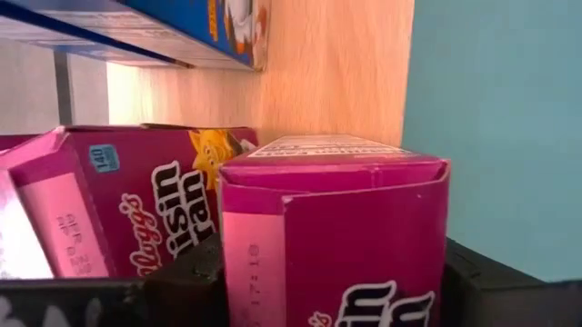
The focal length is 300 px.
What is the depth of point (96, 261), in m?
0.068
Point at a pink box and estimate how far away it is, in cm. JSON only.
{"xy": [336, 237], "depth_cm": 5.1}
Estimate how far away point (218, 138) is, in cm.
12.9
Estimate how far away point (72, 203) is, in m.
0.067
